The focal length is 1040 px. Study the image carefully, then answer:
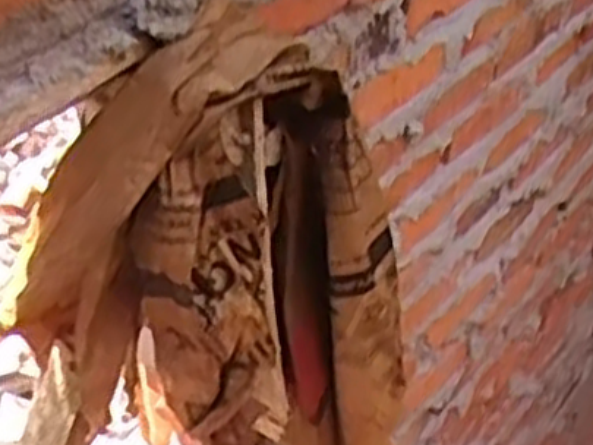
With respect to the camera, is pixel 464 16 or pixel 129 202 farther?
pixel 464 16

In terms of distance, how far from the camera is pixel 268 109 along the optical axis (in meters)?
0.63

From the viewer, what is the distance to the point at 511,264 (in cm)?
129.4

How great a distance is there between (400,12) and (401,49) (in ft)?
0.12

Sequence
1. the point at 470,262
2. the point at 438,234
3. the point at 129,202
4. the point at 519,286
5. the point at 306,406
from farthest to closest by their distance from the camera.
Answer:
1. the point at 519,286
2. the point at 470,262
3. the point at 438,234
4. the point at 306,406
5. the point at 129,202

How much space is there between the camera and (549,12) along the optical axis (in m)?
1.08

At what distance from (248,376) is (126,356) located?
0.09 m

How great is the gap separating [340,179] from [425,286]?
0.46 m

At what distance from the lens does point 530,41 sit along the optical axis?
107.1cm

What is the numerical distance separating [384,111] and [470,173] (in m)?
0.26

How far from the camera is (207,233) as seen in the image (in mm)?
638

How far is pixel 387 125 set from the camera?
2.837 feet

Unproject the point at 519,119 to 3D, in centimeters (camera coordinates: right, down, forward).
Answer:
(24.4, -11.3, 112.8)

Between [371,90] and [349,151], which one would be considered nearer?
[349,151]

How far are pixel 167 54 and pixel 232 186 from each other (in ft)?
0.34

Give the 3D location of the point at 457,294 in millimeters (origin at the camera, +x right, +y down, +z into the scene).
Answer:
(181, 81, 1159)

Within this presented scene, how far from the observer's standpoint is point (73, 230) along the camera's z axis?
577mm

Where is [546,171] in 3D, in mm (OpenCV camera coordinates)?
(314, -64, 1287)

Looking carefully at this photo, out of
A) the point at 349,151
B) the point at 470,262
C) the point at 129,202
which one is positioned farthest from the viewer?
the point at 470,262

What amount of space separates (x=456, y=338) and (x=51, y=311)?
0.68 metres

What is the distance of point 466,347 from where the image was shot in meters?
1.23

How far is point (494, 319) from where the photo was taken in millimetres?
1291

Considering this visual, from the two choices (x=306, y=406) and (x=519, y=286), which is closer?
(x=306, y=406)
